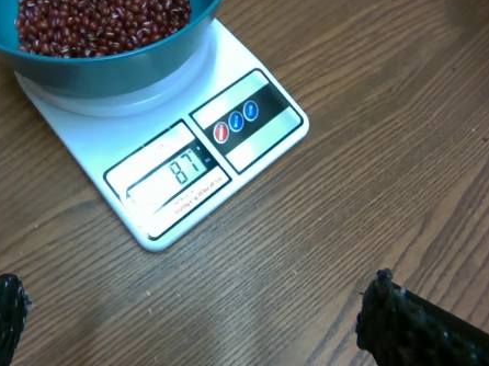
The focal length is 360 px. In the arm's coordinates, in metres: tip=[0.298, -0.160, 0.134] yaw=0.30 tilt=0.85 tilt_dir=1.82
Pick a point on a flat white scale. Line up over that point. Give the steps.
Flat white scale: pixel (209, 152)
Spot straight below the gripper: (184, 306)
Error right in the image ≈ 0.014 m
Error up in the image ≈ 0.099 m
Image right, in the arm's axes = (cos(yaw), sin(yaw)) = (cos(0.30), sin(0.30)) = (0.955, 0.296)
Image up, in the arm's axes = (-sin(yaw), cos(yaw)) = (-0.296, 0.955)
Move = error right × image right + error up × image up = 0.014 × (0.955, 0.296) + 0.099 × (-0.296, 0.955) = (-0.016, 0.099) m
Target = tip + move = (0.298, -0.160) + (-0.016, 0.099) = (0.282, -0.061) m
Length of the move = √((-0.016)² + 0.099²) = 0.100 m
Lined up to begin with (within 0.02 m)? 0.100 ≥ 0.02, so no
